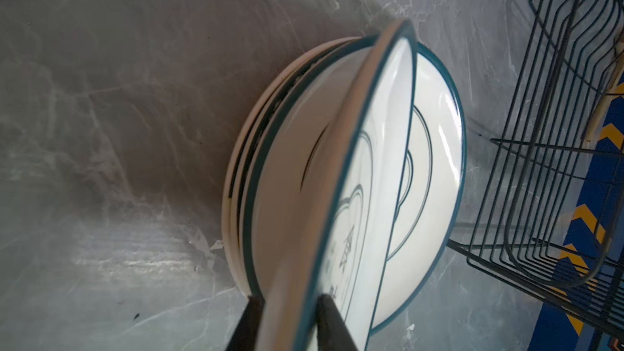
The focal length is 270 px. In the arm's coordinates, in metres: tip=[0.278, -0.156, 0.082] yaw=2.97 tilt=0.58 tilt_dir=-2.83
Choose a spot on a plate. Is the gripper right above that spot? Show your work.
Plate: at (338, 236)
Going straight down, the gripper lands at: (244, 255)
Gap right in the image ≈ 0.025 m
Gap up in the image ≈ 0.019 m
Image right, in the arm's axes = (cos(yaw), sin(yaw)) = (cos(2.97), sin(2.97)) = (-0.985, 0.171)
Image up, in the arm's axes = (-sin(yaw), cos(yaw)) = (-0.171, -0.985)
Move = gap right × image right + gap up × image up = 0.025 × (-0.985, 0.171) + 0.019 × (-0.171, -0.985) = (-0.028, -0.014) m
Goal = tip + move = (0.278, -0.156) + (-0.028, -0.014) = (0.250, -0.170) m
Distance to move = √((-0.028)² + (-0.014)²) = 0.031 m
Lined up (within 0.02 m)? 0.031 ≥ 0.02, so no
